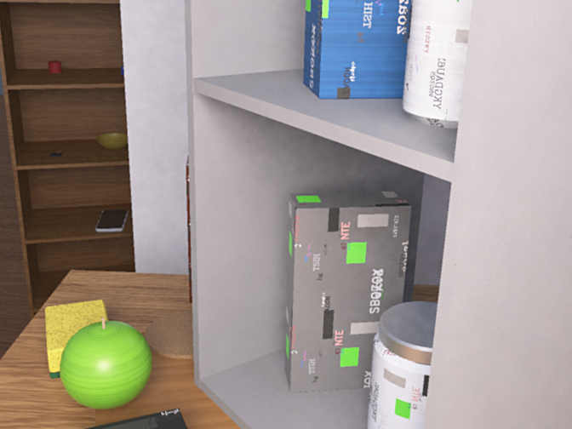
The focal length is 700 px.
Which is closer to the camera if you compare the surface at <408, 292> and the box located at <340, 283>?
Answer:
box located at <340, 283>
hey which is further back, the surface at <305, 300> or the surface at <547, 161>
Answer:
surface at <305, 300>
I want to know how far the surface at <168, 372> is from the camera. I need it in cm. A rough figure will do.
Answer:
68
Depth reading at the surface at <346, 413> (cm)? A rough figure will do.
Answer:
61
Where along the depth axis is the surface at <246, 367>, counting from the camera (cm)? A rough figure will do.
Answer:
68
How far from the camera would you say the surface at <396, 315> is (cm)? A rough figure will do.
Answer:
56
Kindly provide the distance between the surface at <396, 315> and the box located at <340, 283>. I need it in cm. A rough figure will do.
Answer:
6
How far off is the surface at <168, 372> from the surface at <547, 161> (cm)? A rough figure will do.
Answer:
44
